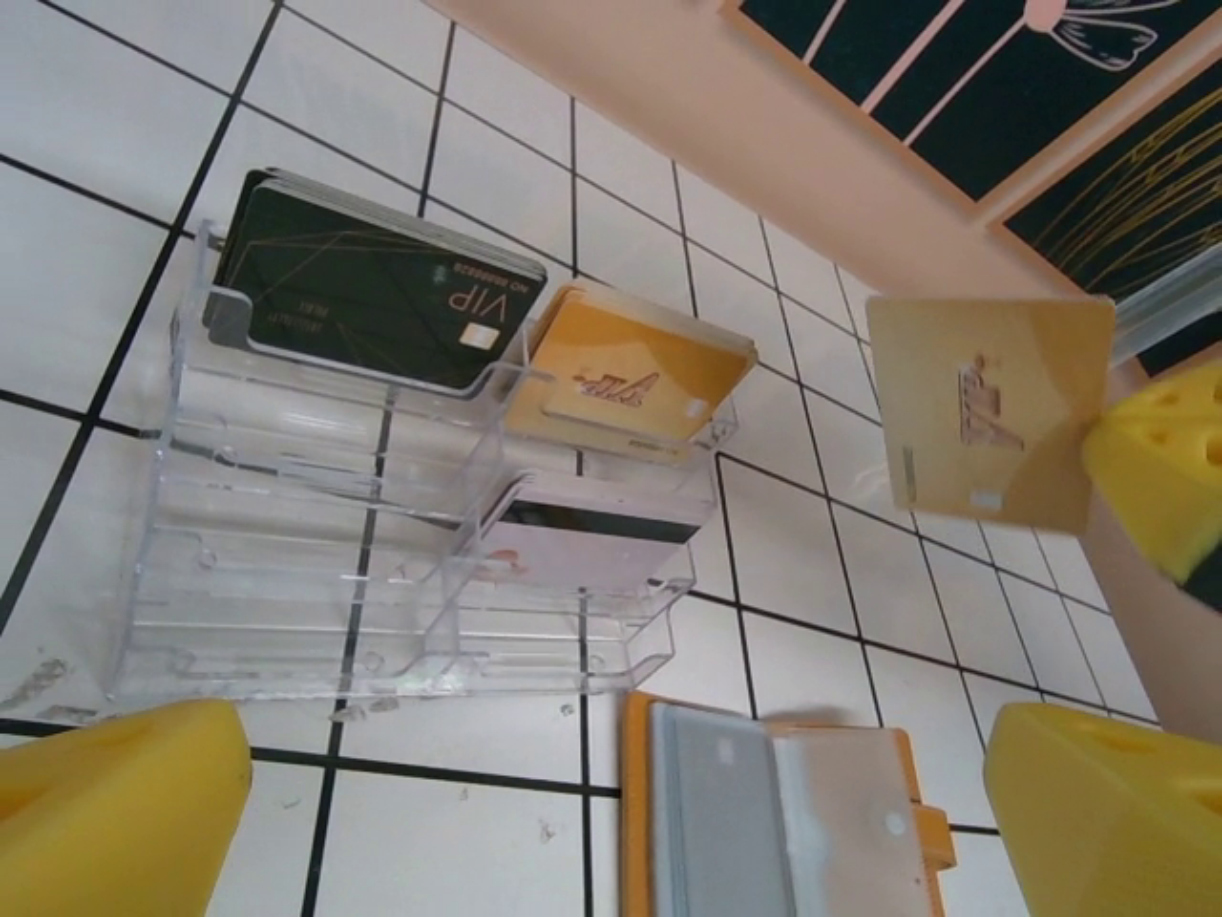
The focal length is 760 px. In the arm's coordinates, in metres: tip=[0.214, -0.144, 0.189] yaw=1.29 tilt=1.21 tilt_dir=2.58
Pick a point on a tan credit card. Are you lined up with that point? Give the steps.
Tan credit card: pixel (990, 405)
Spot straight below the gripper: (231, 904)
Gap right in the picture ≈ 0.103 m
Gap up in the picture ≈ 0.097 m
Picture right, in the arm's axes = (cos(yaw), sin(yaw)) = (cos(1.29), sin(1.29)) = (0.277, 0.961)
Picture up, in the arm's axes = (-sin(yaw), cos(yaw)) = (-0.961, 0.277)
Move = gap right × picture right + gap up × picture up = 0.103 × (0.277, 0.961) + 0.097 × (-0.961, 0.277) = (-0.065, 0.126) m
Target = tip + move = (0.214, -0.144) + (-0.065, 0.126) = (0.149, -0.018) m
Length of the move = √((-0.065)² + 0.126²) = 0.142 m
Lined up (within 0.02 m)? 0.142 ≥ 0.02, so no
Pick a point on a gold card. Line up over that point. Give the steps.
Gold card: pixel (629, 375)
Spot straight below the gripper: (231, 904)
Gap right in the picture ≈ 0.064 m
Gap up in the picture ≈ 0.163 m
Picture right, in the arm's axes = (cos(yaw), sin(yaw)) = (cos(1.29), sin(1.29)) = (0.277, 0.961)
Picture up, in the arm's axes = (-sin(yaw), cos(yaw)) = (-0.961, 0.277)
Move = gap right × picture right + gap up × picture up = 0.064 × (0.277, 0.961) + 0.163 × (-0.961, 0.277) = (-0.139, 0.107) m
Target = tip + move = (0.214, -0.144) + (-0.139, 0.107) = (0.075, -0.037) m
Length of the move = √((-0.139)² + 0.107²) = 0.175 m
Lined up before the move (within 0.02 m)? 0.175 ≥ 0.02, so no
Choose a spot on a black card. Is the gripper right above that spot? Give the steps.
Black card: pixel (365, 285)
Spot straight below the gripper: (231, 904)
Gap right in the picture ≈ -0.032 m (as if seen from straight overhead; perspective puts the point's pixel right of the landing spot)
Gap up in the picture ≈ 0.143 m
Picture right, in the arm's axes = (cos(yaw), sin(yaw)) = (cos(1.29), sin(1.29)) = (0.277, 0.961)
Picture up, in the arm's axes = (-sin(yaw), cos(yaw)) = (-0.961, 0.277)
Move = gap right × picture right + gap up × picture up = -0.032 × (0.277, 0.961) + 0.143 × (-0.961, 0.277) = (-0.146, 0.009) m
Target = tip + move = (0.214, -0.144) + (-0.146, 0.009) = (0.068, -0.135) m
Length of the move = √((-0.146)² + 0.009²) = 0.146 m
Lined up (within 0.02 m)? 0.146 ≥ 0.02, so no
